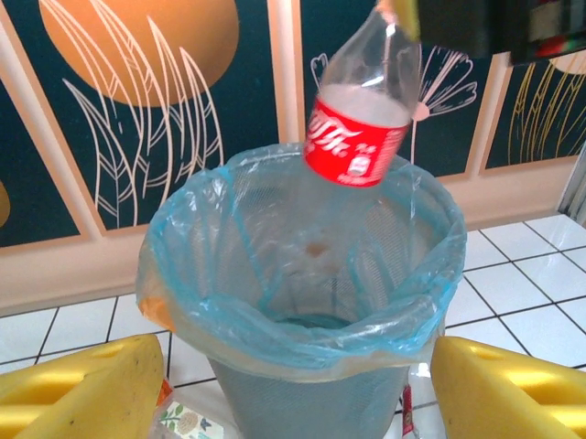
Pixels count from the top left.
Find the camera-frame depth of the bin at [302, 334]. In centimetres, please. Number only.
21.0

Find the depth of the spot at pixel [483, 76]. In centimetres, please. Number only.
58.4

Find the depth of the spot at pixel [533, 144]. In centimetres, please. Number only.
68.5

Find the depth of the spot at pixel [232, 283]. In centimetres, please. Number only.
44.3

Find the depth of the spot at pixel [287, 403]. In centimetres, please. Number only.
28.6

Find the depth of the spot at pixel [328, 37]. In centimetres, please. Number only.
50.5

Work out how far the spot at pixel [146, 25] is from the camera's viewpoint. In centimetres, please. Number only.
45.5

